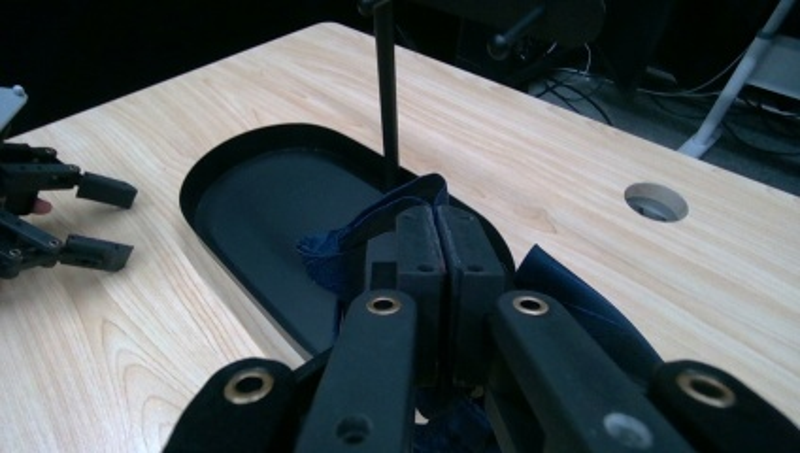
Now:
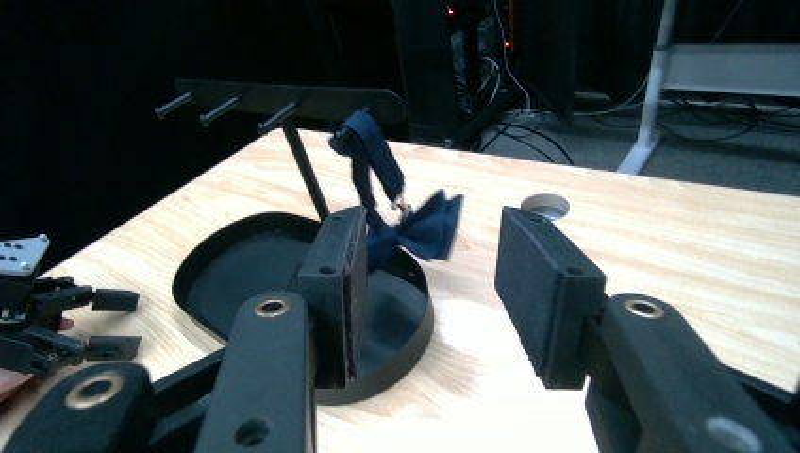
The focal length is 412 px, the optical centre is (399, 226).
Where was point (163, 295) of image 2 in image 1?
[166, 196]
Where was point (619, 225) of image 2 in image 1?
[754, 250]
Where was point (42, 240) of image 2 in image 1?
[17, 94]
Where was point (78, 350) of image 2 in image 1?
[51, 249]
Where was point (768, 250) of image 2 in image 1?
out of view
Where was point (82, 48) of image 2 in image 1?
out of view
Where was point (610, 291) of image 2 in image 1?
[740, 337]
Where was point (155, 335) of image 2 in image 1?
[150, 245]
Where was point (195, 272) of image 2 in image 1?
[209, 178]
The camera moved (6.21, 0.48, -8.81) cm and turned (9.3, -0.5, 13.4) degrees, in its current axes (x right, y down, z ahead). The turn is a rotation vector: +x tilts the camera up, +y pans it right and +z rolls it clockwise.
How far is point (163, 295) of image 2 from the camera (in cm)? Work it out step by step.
Same point in image 1: (166, 196)
Lens distortion: small
Corrected for the turn = (166, 196) rotated by (-9.3, 0.5, -13.4) degrees = (175, 317)
Parallax in y = 317 − 295 = 22 px
Pixels from centre = 317 − 226 = 91 px
Depth = (focal length × move down − pixels from centre × move ahead) ÷ parallax = (412 × 0.48 − 91 × (-8.81)) ÷ 22 = (197.76 − (-801.71)) ÷ 22 = 999.47 ÷ 22 = 45.4 cm
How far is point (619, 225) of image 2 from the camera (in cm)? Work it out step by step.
Same point in image 1: (754, 250)
Lens distortion: small
Corrected for the turn = (754, 250) rotated by (-9.3, 0.5, -13.4) degrees = (766, 233)
Parallax in x = 766 − 619 = 147 px
Pixels from centre = 766 − 399 = 367 px
Depth = (focal length × move right − pixels from centre × move ahead) ÷ parallax = (412 × 6.21 − 367 × (-8.81)) ÷ 147 = (2558.52 − (-3233.27)) ÷ 147 = 5791.79 ÷ 147 = 39.4 cm
